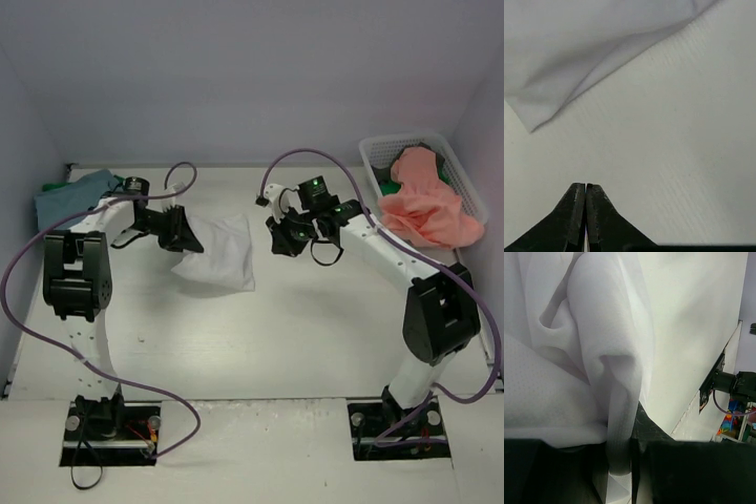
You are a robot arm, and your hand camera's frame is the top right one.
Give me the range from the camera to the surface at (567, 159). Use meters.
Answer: 0.273 meters from the camera.
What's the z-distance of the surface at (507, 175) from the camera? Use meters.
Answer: It's roughly 0.272 meters from the lens.
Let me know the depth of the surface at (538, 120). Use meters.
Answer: Close to 0.271 meters.
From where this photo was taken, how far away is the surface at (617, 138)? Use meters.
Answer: Depth: 0.274 meters.
